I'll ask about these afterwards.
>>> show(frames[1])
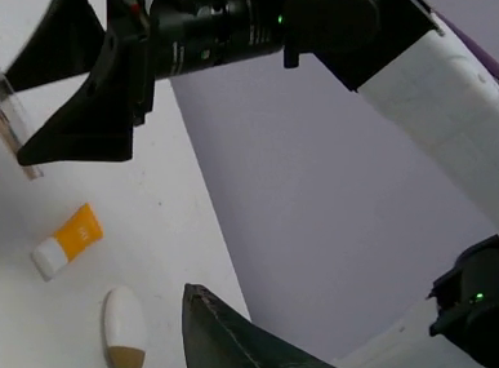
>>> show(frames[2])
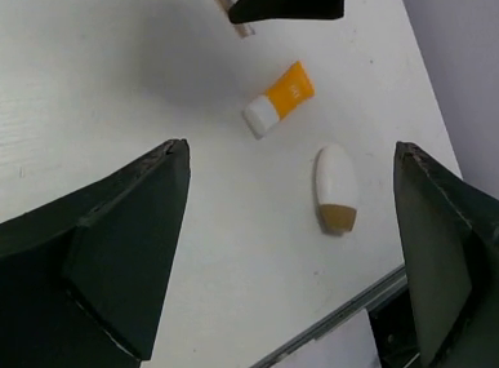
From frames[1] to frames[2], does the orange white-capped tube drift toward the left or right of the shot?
right

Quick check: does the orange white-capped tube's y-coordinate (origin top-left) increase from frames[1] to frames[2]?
no

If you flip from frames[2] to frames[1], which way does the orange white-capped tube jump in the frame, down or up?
down

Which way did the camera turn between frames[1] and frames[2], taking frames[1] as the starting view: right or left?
left

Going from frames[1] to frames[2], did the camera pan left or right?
left

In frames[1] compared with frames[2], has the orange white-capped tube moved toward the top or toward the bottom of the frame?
toward the bottom

